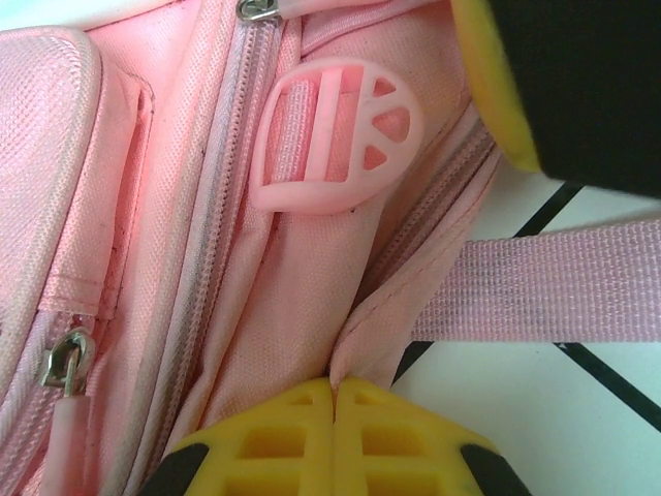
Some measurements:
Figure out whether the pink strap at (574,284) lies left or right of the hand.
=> From what I can see, right.
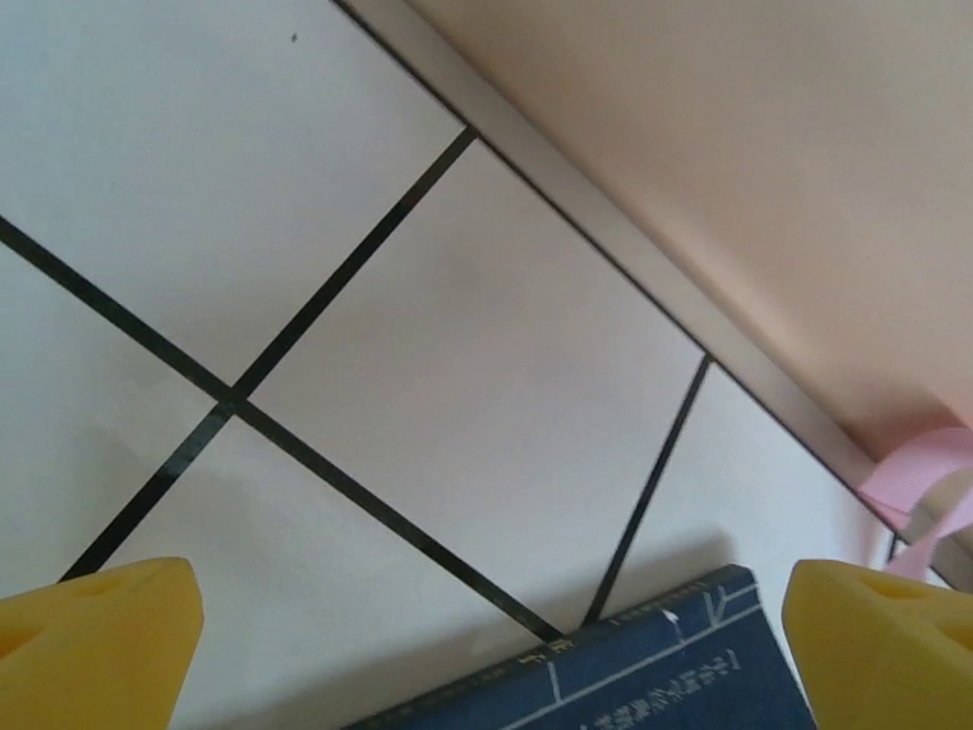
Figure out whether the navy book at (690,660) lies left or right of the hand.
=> From what I can see, right.
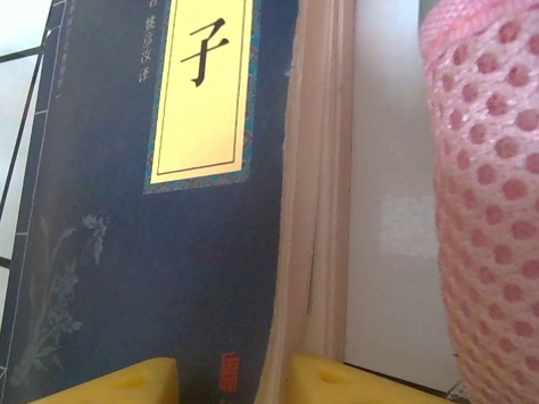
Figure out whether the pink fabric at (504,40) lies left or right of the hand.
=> From what I can see, right.
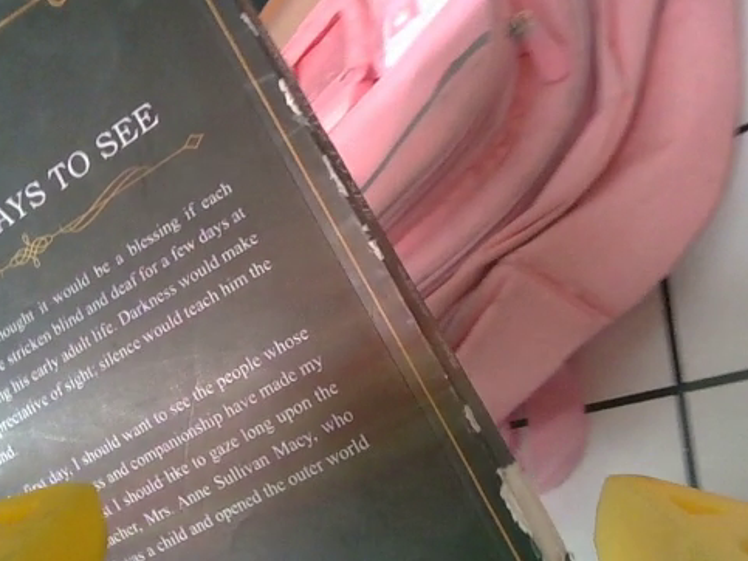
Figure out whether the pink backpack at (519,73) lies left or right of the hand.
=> From what I can see, right.
